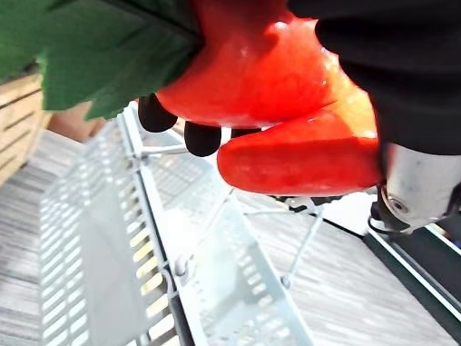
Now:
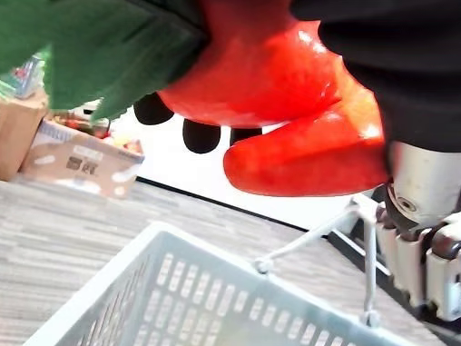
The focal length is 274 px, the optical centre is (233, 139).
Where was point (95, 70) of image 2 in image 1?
on the gripper
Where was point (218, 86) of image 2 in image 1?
moved
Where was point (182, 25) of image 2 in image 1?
on the gripper
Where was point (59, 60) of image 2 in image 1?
on the gripper
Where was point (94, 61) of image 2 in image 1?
on the gripper
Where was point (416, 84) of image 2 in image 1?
on the gripper
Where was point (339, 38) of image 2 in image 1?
on the gripper
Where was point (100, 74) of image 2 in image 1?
on the gripper
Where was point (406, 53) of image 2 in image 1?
on the gripper
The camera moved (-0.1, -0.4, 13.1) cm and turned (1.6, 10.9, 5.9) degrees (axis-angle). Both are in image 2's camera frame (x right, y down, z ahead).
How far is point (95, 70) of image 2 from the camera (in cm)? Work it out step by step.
Match in image 1: it moves with the camera, so can't triangulate
Depth ≈ 7.8 cm
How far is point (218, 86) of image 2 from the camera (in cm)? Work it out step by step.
Match in image 1: it moved, so can't triangulate
Depth ≈ 9.0 cm
